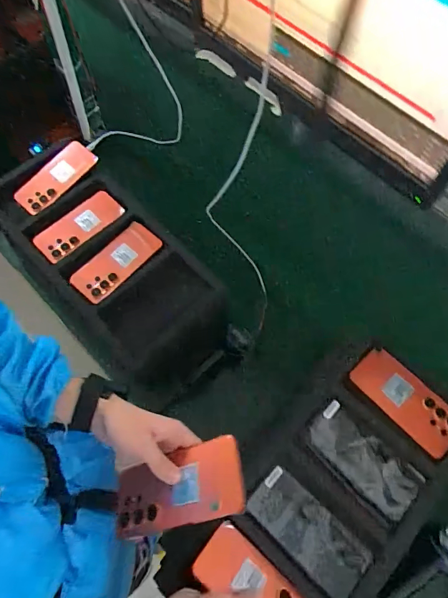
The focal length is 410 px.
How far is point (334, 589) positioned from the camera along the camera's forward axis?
1.764 ft

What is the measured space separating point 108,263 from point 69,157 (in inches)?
9.76

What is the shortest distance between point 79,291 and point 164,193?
10.18 inches

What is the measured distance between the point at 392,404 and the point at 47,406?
0.50 metres

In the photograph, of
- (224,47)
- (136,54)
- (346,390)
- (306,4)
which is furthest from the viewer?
(136,54)

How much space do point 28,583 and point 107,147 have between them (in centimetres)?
76.8

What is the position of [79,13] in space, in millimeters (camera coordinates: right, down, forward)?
(-273, -540, 784)

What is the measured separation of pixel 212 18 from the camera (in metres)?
0.52

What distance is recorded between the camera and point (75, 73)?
90.8 centimetres

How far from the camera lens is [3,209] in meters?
0.81

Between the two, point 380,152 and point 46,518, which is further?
point 380,152

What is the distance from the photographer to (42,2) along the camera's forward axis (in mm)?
791

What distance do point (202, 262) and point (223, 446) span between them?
0.40 meters

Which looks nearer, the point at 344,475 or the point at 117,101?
the point at 344,475

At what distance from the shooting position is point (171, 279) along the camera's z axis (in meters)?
0.78

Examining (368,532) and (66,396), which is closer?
(66,396)

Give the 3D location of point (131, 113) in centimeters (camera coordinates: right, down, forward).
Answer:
(-21.8, -43.6, 97.3)

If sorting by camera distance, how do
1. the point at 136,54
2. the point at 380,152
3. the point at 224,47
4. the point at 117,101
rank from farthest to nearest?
the point at 117,101
the point at 136,54
the point at 224,47
the point at 380,152

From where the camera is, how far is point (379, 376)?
66.9cm

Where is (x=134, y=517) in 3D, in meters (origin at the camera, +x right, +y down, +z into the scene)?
(-0.102, 0.248, 0.470)

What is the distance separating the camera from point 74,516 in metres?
0.52

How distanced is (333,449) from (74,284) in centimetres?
51.6

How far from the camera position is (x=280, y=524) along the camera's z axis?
0.58 m
